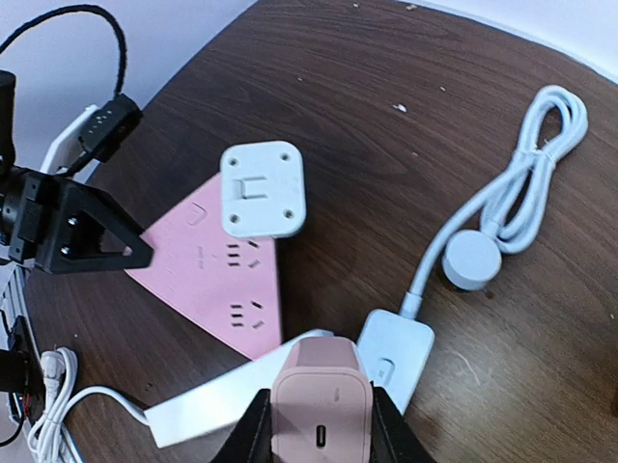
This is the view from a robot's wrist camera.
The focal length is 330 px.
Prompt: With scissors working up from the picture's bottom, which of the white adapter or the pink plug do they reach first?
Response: the pink plug

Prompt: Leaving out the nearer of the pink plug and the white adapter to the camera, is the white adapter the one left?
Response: yes

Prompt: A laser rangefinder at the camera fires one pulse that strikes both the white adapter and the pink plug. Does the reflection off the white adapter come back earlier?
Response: no

